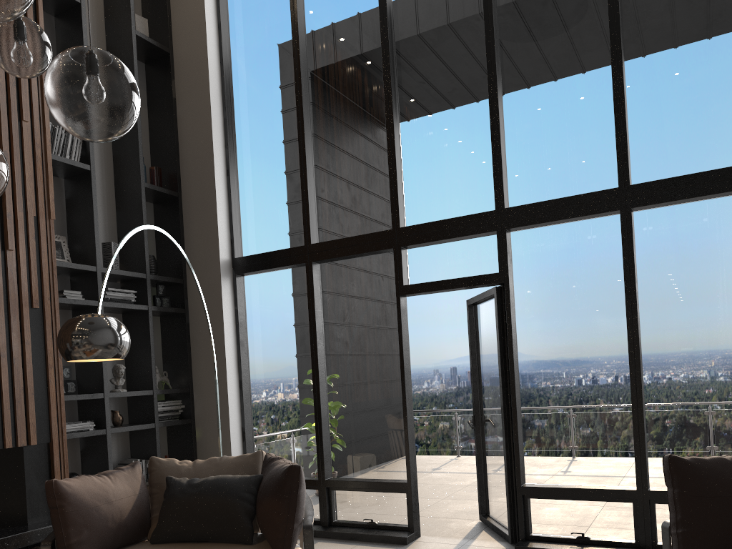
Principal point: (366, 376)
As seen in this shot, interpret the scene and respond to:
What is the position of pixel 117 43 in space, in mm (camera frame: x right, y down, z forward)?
(-2218, -2968, 5586)

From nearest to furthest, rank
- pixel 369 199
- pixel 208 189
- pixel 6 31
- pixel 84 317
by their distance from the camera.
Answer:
pixel 6 31, pixel 84 317, pixel 369 199, pixel 208 189

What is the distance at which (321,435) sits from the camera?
544 cm

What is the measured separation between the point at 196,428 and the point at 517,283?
3.23 m

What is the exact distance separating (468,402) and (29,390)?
776 inches

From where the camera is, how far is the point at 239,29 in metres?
5.87

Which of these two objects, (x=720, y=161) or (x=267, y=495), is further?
(x=720, y=161)

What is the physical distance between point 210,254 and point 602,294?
3434mm

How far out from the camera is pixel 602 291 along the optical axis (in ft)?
14.4

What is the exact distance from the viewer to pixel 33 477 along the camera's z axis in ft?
14.3

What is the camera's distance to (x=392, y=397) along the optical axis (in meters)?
5.21

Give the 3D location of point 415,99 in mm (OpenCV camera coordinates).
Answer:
(400, -2228, 5038)

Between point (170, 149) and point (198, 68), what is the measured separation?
30.3 inches

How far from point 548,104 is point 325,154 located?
6.27 feet

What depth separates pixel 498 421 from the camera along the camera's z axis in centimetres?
501

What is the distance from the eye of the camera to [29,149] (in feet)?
14.5

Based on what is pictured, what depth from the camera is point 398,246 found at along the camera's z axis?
198 inches

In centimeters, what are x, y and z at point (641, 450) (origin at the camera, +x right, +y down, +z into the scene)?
(185, 50, 421)

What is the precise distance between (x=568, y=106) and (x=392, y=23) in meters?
1.67

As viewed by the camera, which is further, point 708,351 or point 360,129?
point 360,129

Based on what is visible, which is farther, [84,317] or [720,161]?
[720,161]

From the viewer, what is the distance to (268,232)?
227 inches

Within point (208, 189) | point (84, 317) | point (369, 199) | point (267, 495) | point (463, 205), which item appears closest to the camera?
point (84, 317)
